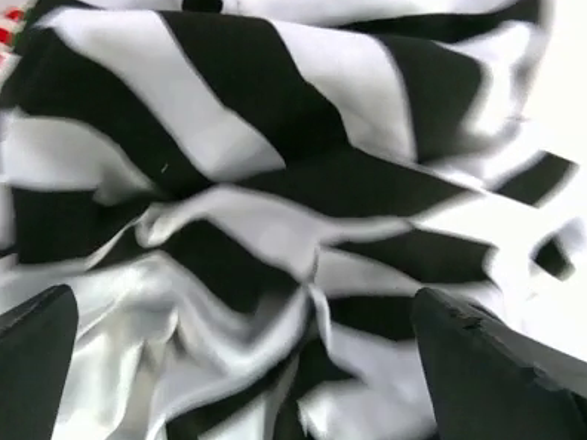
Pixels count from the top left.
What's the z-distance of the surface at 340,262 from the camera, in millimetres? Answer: ~161 millimetres
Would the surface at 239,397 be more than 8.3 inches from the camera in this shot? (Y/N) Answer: N
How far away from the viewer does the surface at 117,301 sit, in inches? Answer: ~6.3 inches
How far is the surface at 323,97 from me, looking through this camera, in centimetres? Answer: ~13.7 centimetres
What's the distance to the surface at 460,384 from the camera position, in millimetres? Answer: ~120 millimetres
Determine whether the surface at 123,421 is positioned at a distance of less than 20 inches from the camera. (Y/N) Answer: Y
